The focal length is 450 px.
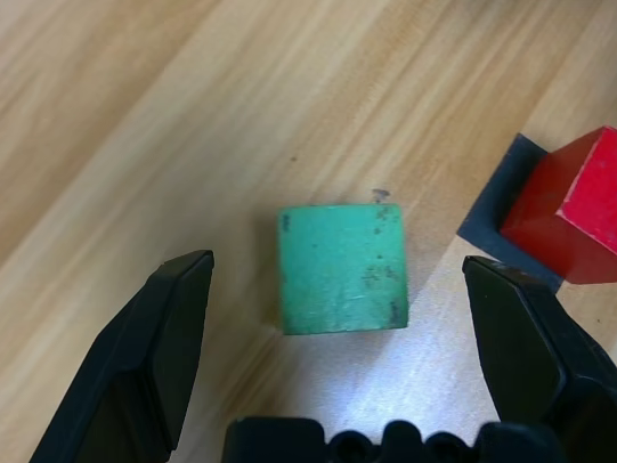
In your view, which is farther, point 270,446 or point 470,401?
point 470,401

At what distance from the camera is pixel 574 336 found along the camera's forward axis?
0.270ft

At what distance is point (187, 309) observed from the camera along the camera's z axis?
0.322ft

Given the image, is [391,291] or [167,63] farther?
[167,63]

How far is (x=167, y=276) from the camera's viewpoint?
0.097 m

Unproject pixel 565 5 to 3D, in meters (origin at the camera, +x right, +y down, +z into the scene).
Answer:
(0.114, -0.101, 0.202)

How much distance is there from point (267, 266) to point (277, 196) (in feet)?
0.091

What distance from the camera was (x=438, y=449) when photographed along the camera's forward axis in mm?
64

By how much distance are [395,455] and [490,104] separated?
17.0cm

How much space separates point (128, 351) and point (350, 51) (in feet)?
0.514

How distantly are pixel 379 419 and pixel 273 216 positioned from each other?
0.087 meters

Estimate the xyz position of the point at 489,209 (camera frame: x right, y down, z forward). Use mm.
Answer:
(74, -9, 183)

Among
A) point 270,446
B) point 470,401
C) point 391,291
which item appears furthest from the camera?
point 470,401

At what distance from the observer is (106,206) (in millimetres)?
171

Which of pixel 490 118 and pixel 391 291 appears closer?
pixel 391 291

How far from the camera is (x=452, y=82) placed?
7.55 inches

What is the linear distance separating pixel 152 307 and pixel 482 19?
187 mm

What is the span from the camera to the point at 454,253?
17.8 cm

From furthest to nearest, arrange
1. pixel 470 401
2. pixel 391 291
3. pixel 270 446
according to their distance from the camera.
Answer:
pixel 470 401
pixel 391 291
pixel 270 446

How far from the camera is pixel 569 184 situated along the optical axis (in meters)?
0.149

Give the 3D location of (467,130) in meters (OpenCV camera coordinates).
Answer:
(0.066, -0.042, 0.188)

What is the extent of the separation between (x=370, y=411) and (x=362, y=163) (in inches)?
3.78

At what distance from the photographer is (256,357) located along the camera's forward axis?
6.49 inches
